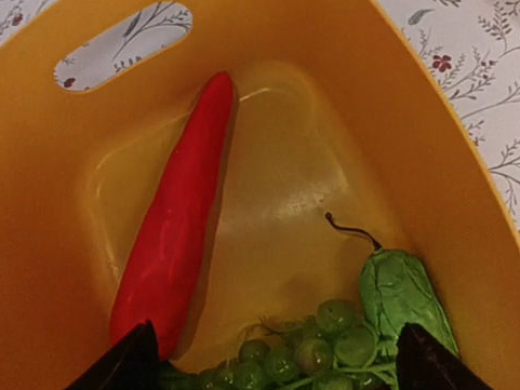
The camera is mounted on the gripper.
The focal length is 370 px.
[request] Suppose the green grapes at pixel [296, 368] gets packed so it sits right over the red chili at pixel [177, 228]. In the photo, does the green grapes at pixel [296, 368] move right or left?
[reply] Left.
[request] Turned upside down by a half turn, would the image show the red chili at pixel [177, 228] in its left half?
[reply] No.
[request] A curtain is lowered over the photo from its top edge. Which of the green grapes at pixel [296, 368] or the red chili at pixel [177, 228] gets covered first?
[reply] The red chili.
